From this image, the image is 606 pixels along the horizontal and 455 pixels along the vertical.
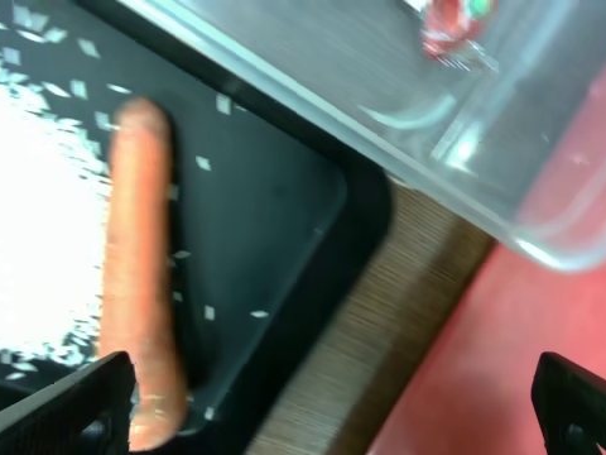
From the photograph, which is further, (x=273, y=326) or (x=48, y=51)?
(x=273, y=326)

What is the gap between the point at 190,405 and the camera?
21.8cm

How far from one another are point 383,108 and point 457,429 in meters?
0.202

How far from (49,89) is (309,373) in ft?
0.581

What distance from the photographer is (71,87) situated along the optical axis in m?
0.166

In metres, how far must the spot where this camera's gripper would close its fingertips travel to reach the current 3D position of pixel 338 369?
0.140

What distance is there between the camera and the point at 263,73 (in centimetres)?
7.6

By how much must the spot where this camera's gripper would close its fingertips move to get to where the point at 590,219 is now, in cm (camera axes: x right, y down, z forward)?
(7.0, -3.6, 0.8)

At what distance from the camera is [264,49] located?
17.1 centimetres

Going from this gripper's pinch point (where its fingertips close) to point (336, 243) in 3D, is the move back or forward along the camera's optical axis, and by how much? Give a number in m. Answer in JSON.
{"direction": "forward", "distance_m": 0.092}

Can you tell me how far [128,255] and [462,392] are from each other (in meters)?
0.202

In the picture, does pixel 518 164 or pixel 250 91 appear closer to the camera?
pixel 250 91

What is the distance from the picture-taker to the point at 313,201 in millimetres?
192

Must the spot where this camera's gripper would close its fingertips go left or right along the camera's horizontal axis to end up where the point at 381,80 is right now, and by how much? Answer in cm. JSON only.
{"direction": "right", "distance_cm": 2.8}

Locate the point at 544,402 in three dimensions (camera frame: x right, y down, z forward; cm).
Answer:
(5.4, 3.9, 8.6)

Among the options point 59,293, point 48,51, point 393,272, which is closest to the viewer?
point 48,51

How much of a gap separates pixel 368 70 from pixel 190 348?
156 millimetres

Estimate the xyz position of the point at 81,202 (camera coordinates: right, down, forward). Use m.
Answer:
(-0.092, -0.010, 0.178)

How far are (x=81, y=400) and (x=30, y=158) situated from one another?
0.417ft

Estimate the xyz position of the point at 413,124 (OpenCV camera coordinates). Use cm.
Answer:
(5.1, -4.7, 18.5)

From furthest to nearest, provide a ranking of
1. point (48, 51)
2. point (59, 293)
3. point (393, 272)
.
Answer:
point (393, 272) > point (59, 293) > point (48, 51)

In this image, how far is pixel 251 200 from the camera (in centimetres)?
18.8

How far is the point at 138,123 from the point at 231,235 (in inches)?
2.43

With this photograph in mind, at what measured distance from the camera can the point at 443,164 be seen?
7.61 inches

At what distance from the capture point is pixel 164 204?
0.559 feet

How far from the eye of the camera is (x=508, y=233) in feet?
0.307
